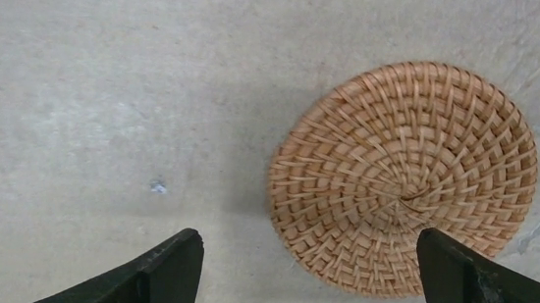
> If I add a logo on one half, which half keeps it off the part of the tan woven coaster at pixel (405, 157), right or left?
Left
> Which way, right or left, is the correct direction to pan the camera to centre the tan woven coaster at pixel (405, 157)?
Right
